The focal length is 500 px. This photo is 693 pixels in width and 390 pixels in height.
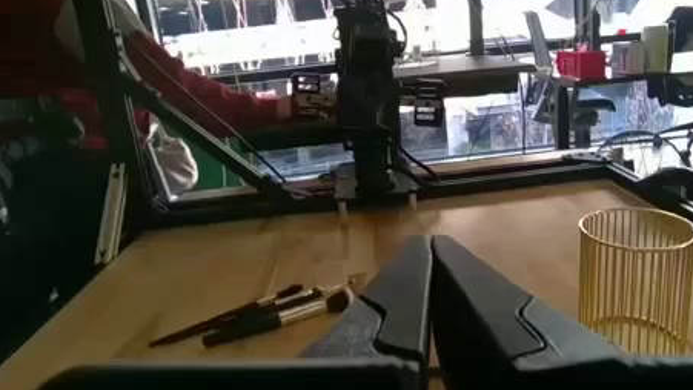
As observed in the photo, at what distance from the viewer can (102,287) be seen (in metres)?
0.609

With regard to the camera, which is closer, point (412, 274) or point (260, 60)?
point (412, 274)

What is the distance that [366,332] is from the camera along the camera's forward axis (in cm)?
6.5

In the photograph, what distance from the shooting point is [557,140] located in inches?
103.92

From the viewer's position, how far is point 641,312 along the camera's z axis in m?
0.343

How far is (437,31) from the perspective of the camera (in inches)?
106.57

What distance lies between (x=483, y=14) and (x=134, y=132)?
47.26 inches

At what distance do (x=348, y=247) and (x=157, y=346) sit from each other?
9.55 inches

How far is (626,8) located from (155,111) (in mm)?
3406

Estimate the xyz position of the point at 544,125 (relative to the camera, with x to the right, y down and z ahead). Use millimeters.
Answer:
(1244, -438, 3013)

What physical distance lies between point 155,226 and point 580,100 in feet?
9.362

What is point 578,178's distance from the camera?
756 millimetres

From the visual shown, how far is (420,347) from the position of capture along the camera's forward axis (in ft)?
0.204

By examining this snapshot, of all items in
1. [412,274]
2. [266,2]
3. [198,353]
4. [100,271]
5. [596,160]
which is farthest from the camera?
[266,2]

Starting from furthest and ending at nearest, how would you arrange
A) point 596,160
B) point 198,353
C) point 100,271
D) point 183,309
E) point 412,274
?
point 596,160 > point 100,271 > point 183,309 > point 198,353 > point 412,274

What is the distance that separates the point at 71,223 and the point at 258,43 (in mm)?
2409

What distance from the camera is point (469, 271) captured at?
85mm

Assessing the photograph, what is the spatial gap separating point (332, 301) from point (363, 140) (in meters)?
0.309

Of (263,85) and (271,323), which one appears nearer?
(271,323)

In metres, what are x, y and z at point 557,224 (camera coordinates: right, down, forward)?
(0.267, 0.038, 0.614)

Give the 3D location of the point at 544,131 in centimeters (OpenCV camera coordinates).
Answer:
(127.6, -40.9, 309.3)

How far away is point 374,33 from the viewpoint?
58.6cm

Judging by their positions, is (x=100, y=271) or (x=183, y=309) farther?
(x=100, y=271)
